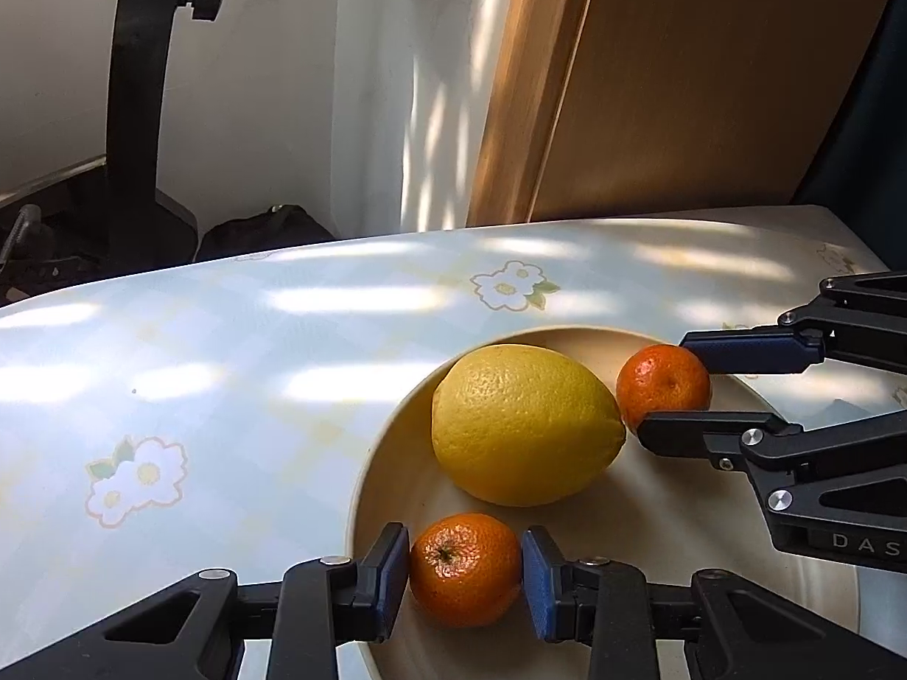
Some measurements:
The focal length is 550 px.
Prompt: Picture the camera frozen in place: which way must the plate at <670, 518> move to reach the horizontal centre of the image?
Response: left

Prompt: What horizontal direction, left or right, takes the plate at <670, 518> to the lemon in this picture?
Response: left

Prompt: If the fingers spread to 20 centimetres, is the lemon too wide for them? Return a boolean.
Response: false

